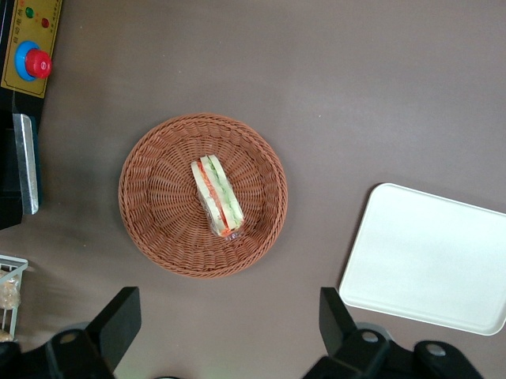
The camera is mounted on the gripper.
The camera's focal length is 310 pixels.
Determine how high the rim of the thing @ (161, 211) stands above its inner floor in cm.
4.8 cm
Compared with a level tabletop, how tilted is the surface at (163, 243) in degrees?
52 deg
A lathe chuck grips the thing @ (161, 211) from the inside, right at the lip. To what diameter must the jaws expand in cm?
26.7 cm
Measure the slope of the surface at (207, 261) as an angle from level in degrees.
48 deg
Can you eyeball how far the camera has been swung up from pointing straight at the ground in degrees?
10 deg
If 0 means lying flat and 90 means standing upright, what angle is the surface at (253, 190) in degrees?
1 deg
